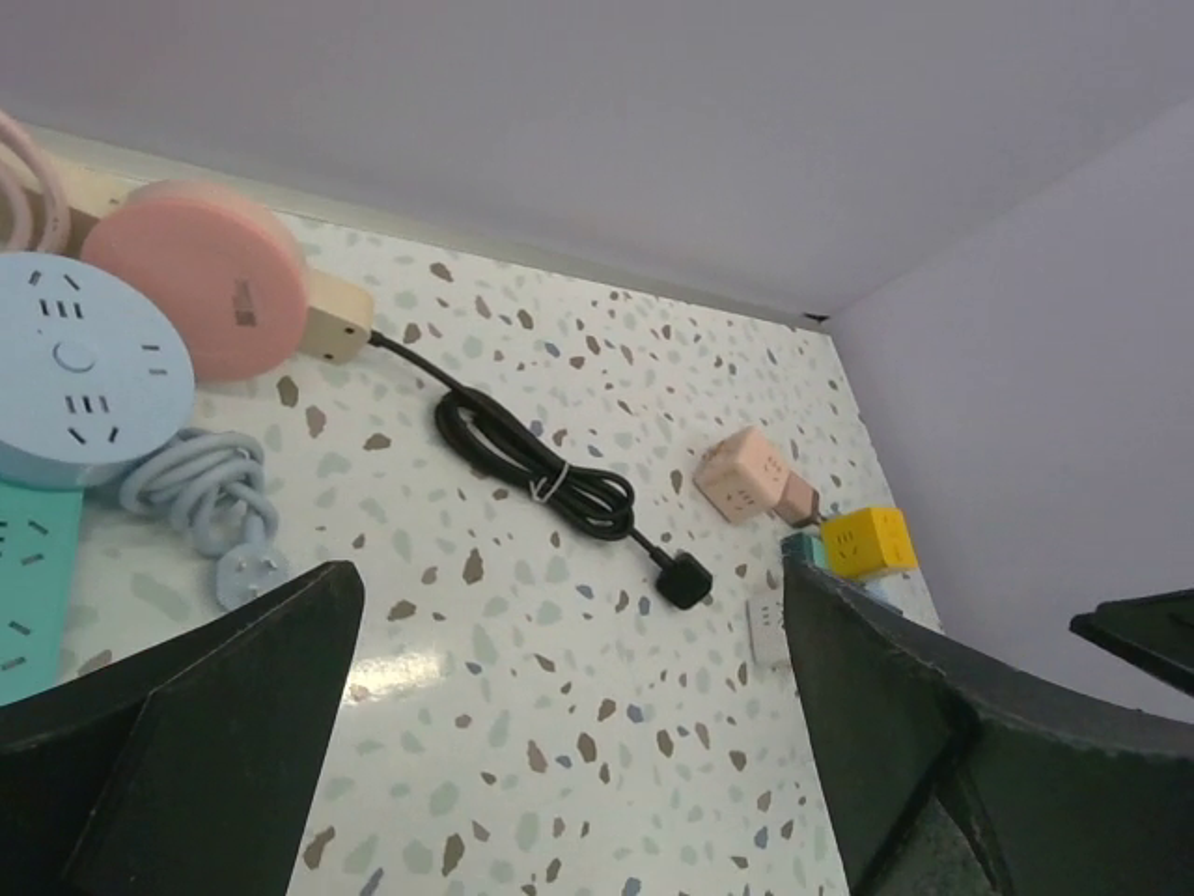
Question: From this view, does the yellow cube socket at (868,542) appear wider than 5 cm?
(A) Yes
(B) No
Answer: (A) Yes

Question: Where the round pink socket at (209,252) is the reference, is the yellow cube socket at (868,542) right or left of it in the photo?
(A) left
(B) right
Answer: (B) right

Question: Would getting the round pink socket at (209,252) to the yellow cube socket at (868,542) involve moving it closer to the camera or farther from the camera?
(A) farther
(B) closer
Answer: (A) farther

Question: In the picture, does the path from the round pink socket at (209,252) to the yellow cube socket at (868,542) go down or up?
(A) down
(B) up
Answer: (A) down

